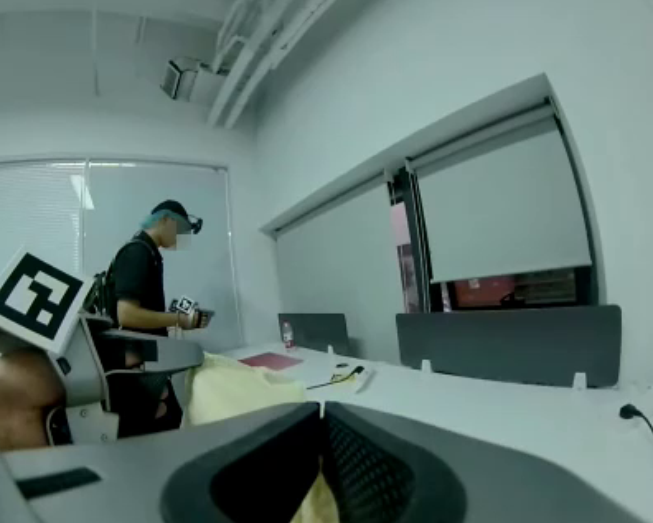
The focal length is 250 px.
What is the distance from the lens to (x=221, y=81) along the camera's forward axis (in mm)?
1846

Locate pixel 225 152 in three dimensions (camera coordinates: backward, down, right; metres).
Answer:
(-2.141, -1.014, -0.930)

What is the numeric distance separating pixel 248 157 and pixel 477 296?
7.286 ft

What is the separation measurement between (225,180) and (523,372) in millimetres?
2404

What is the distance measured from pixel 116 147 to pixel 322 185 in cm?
169.0

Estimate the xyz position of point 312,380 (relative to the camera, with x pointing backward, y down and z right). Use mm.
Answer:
(-1033, 526, -63)

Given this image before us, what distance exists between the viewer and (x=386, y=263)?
1334 mm

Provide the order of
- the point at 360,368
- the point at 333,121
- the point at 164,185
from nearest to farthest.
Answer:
1. the point at 360,368
2. the point at 333,121
3. the point at 164,185

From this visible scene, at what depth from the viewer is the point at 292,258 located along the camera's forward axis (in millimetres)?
2051

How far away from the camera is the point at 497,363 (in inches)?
27.74

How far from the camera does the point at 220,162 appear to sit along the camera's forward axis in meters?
2.083

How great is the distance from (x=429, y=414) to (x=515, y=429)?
0.239 m

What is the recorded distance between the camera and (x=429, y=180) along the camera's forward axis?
1158 mm

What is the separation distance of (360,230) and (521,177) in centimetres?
88.0

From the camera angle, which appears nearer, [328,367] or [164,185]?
[328,367]

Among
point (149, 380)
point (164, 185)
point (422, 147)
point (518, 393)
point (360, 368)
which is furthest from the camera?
point (164, 185)

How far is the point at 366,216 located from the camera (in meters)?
1.430

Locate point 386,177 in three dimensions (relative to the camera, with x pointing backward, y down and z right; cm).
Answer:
(-130.8, -45.9, 32.4)

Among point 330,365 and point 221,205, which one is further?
point 221,205

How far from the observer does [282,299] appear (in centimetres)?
221.1

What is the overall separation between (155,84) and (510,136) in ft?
8.905

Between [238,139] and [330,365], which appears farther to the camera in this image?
[238,139]

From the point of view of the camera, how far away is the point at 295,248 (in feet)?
6.597
